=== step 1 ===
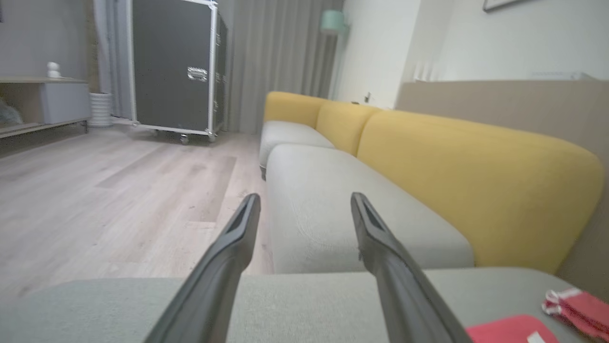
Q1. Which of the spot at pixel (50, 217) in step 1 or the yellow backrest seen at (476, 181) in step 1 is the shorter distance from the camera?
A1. yellow backrest seen at (476, 181) in step 1

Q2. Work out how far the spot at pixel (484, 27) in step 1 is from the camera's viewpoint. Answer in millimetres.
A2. 1380

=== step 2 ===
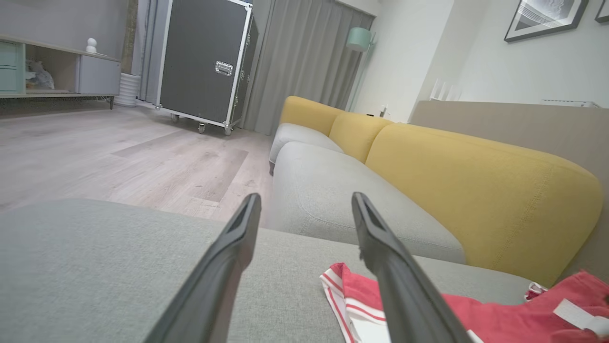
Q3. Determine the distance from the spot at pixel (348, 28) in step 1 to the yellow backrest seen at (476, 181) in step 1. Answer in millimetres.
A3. 2913

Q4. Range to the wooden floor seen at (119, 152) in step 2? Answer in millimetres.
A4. 1405

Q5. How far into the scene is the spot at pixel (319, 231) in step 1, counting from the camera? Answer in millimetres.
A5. 605

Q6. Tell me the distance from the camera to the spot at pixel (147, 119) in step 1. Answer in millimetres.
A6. 2184

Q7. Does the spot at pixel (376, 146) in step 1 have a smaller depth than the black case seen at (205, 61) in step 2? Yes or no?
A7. yes

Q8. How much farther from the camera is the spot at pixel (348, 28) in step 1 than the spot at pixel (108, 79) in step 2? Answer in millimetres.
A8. 806

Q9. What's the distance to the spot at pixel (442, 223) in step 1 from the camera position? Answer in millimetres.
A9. 750

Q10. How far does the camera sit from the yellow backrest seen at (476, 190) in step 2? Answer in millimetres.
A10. 771

